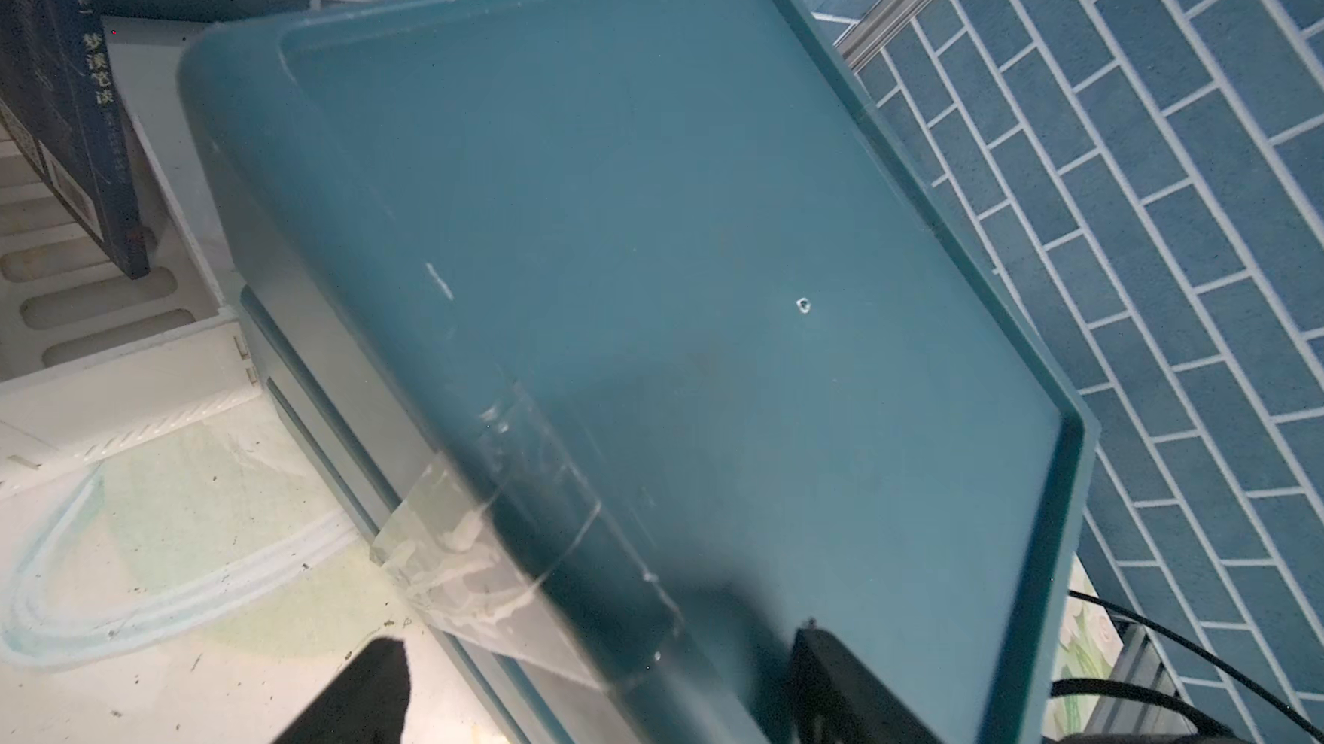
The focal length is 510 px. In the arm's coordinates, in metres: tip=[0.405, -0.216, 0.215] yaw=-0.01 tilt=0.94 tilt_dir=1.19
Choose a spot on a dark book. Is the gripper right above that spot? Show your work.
Dark book: pixel (7, 68)
Going straight down, the gripper lands at: (599, 631)
Offset right in the image ≈ -0.187 m
Offset up in the image ≈ 0.177 m
Image right, in the arm's axes = (cos(yaw), sin(yaw)) = (cos(-0.01), sin(-0.01)) = (1.000, -0.010)
Image up, in the arm's axes = (-sin(yaw), cos(yaw)) = (0.010, 1.000)
Move = offset right · image right + offset up · image up = -0.187 · (1.000, -0.010) + 0.177 · (0.010, 1.000) = (-0.185, 0.179) m
New position = tip + move = (0.405, -0.216) + (-0.185, 0.179) = (0.220, -0.037) m
Length of the move = √((-0.185)² + 0.179²) = 0.257 m
Lined up (within 0.02 m)? 0.257 ≥ 0.02, so no
